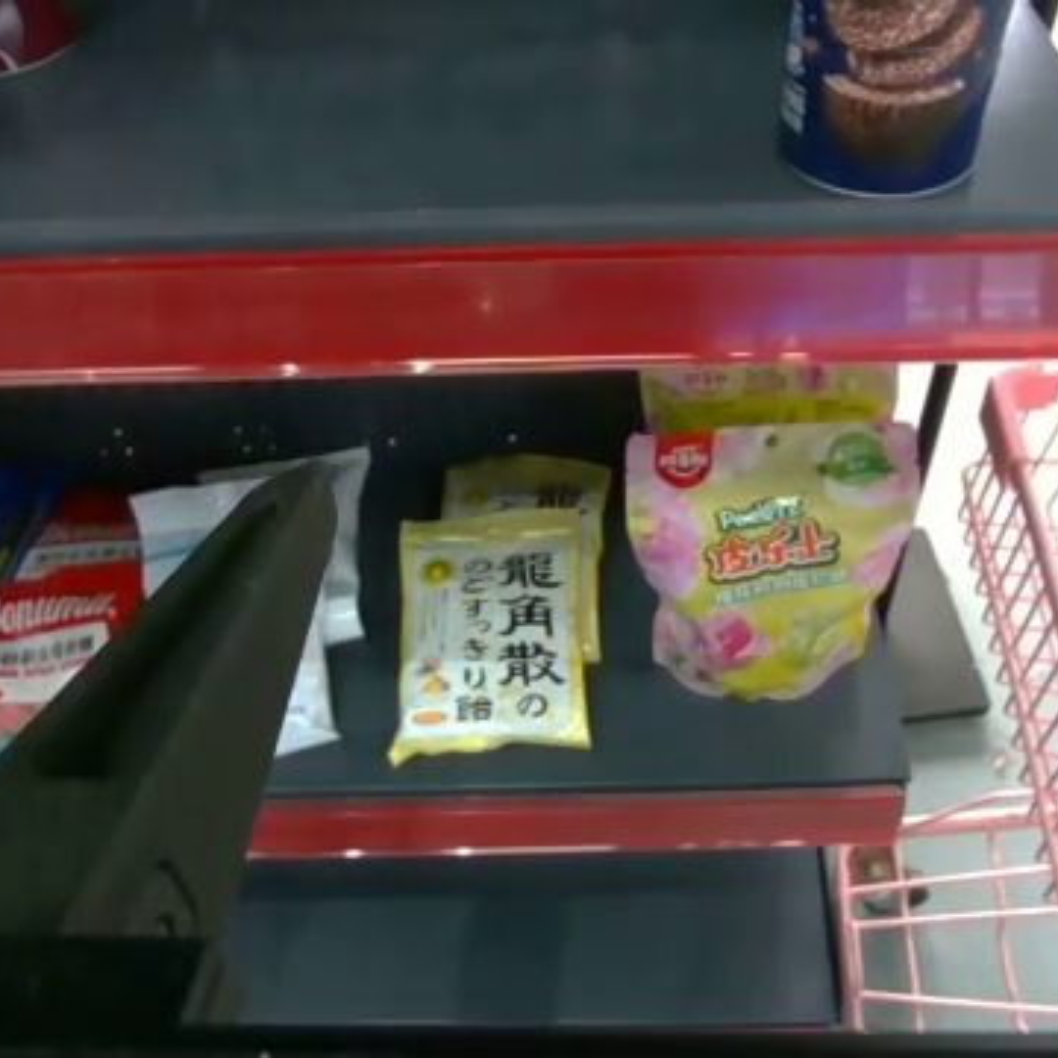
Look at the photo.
The yellow bag near x=489, y=568, length end to end? Report lengths in centimetres. 17.1
What's the yellow bag near x=489, y=568's width? Report lengths in centimetres. 12.2
How far away does the yellow bag near x=489, y=568 sit from the point where this was shot? Report lengths in centimetres. 70.6
Report the depth value at the can near x=894, y=60. Report lengths in centimetres. 27.5
